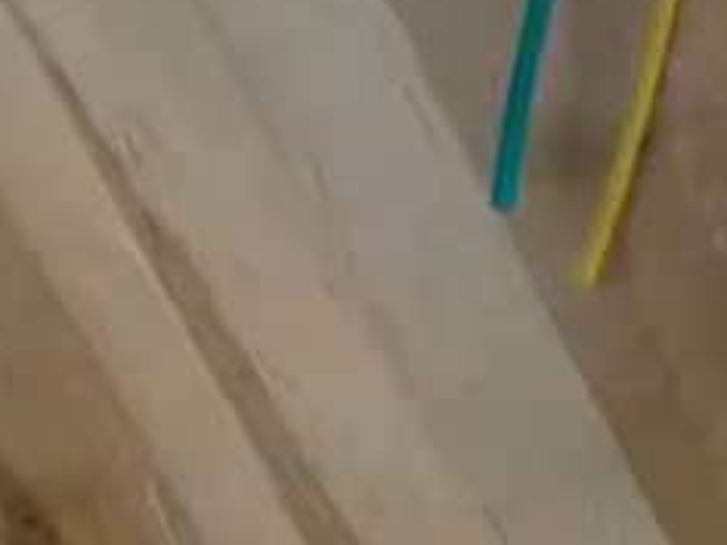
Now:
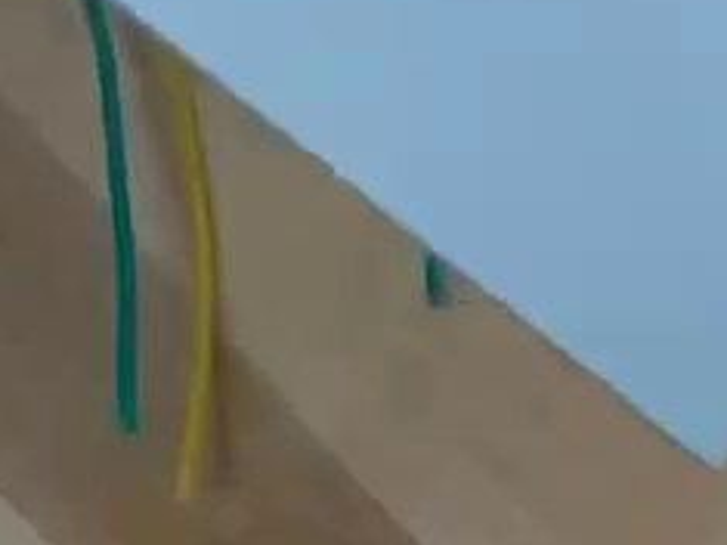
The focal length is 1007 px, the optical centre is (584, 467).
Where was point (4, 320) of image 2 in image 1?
out of view
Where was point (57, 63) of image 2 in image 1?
out of view
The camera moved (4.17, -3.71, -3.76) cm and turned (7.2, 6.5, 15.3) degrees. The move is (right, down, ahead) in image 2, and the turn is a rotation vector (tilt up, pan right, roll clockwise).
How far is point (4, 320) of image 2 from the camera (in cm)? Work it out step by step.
Match in image 1: out of view, so can't triangulate
Estimated depth ≈ 15.5 cm
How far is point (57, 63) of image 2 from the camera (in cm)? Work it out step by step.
Match in image 1: out of view, so can't triangulate
Estimated depth ≈ 15.1 cm
